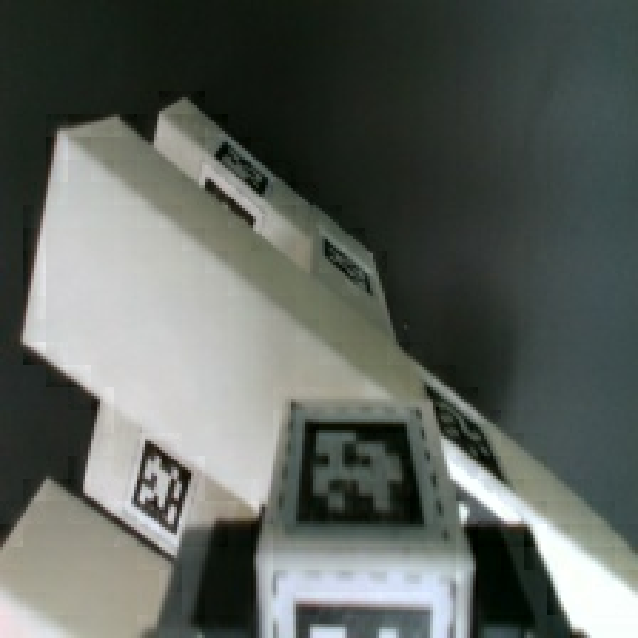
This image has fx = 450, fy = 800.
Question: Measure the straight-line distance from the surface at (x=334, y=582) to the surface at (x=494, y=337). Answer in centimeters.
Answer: 16.9 cm

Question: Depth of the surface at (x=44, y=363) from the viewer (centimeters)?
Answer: 21.2 cm

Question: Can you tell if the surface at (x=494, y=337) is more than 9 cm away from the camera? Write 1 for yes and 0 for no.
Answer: 1

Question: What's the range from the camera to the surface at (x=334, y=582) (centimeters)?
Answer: 6.6 cm

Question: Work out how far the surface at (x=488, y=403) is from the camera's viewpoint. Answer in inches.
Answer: 8.6 in

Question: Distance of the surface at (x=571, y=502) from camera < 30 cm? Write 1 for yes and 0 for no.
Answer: 1

